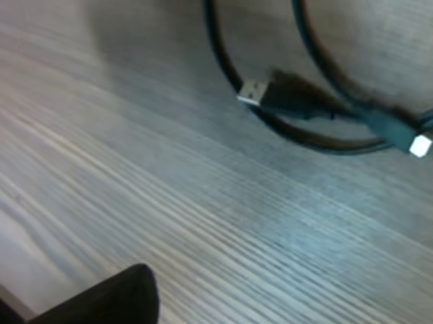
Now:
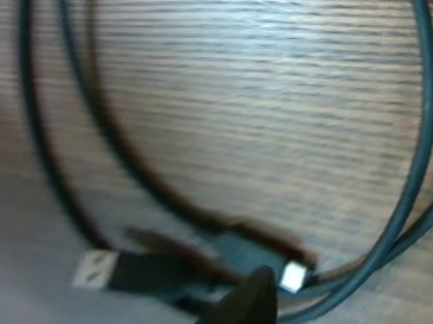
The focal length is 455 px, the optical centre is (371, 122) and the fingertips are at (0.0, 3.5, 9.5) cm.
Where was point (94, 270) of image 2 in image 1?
[252, 90]
